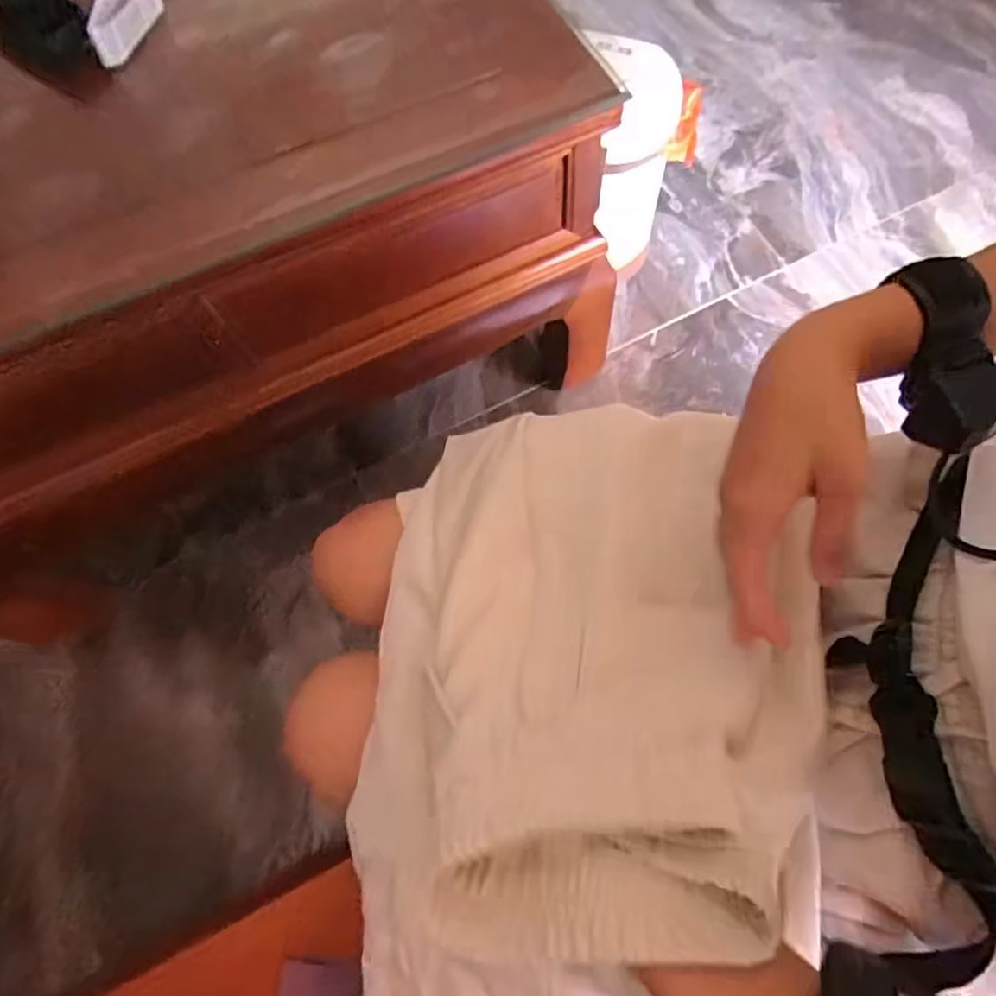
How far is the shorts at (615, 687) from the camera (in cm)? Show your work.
Endpoints: (589, 408), (589, 970)
Actual span ~ 31.1 cm
Apparent span = 970 - 408 = 562 px
Focal length ~ 660 px
Distance = focal length * actual span / apparent span = 660 * 31.1 / 562 = 36.5 cm
